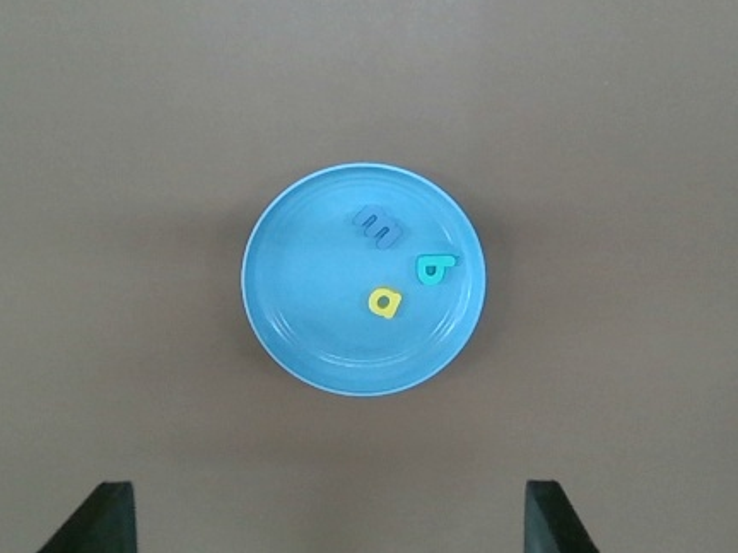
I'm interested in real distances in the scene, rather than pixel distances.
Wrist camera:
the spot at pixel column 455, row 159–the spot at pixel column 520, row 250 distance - 10 centimeters.
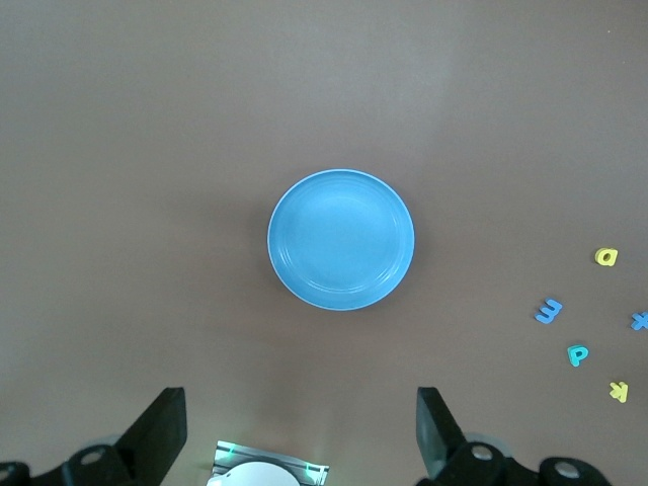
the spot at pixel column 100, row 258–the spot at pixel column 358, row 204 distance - 38 centimeters.
